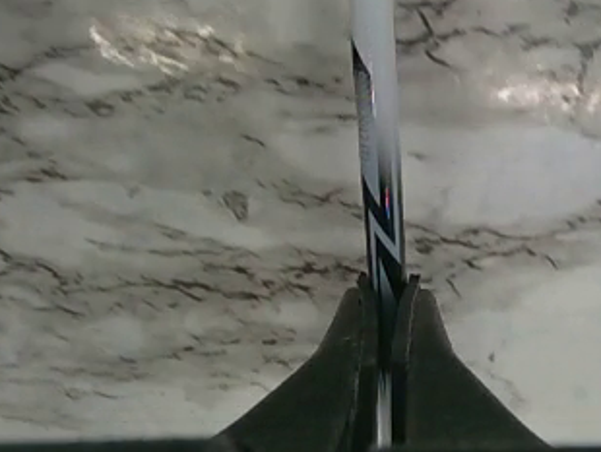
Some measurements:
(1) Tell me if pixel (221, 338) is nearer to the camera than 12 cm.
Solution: No.
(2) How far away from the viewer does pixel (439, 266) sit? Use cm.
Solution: 17.1 cm.
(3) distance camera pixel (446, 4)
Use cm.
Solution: 13.9 cm.
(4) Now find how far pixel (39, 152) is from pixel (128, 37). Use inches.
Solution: 1.3 in.
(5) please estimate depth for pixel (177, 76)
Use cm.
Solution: 15.2 cm.
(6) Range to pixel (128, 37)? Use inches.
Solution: 5.9 in.
